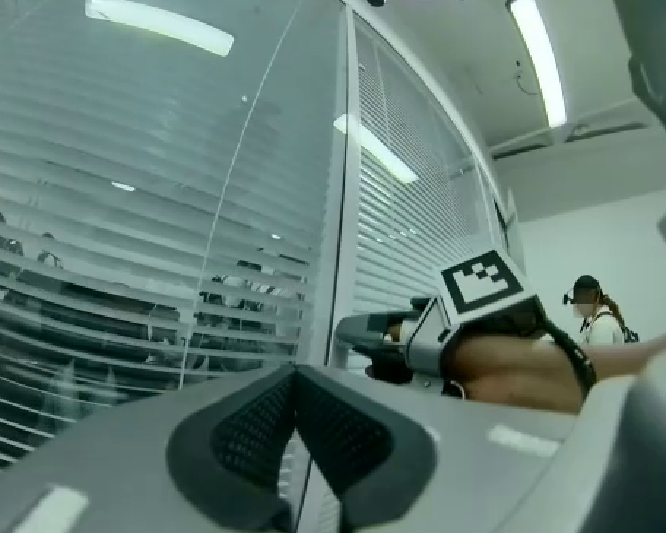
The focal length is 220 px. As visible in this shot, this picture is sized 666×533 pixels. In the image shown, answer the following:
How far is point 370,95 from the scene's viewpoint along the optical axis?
1.466 feet

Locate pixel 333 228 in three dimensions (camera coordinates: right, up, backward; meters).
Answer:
(0.002, 0.055, -0.315)

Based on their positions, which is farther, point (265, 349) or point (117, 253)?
point (265, 349)

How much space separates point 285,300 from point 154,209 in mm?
174

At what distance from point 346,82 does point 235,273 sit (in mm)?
458

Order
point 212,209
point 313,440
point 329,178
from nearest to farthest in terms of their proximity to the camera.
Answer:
point 313,440
point 212,209
point 329,178

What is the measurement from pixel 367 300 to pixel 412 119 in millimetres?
580

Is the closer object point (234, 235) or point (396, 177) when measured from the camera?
point (234, 235)

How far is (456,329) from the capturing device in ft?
0.461

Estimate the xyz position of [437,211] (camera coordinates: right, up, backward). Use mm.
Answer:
(284, 147, -570)

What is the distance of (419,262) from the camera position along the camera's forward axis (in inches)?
18.46

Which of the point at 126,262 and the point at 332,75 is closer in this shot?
the point at 126,262

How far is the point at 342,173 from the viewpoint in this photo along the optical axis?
0.338m

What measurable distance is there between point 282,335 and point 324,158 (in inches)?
10.57

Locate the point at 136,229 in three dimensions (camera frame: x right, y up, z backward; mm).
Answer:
(-181, 34, -156)

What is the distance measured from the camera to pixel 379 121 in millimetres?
447

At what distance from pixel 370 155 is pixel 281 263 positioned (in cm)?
29.0

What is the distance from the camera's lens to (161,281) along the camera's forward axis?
0.168 m

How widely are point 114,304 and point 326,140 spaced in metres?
0.363

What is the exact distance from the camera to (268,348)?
23.3cm

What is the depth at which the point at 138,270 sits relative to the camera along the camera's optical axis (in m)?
0.155

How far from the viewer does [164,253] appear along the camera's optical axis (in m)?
0.172

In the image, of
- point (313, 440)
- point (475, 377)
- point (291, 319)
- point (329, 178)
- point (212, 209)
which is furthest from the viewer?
point (329, 178)
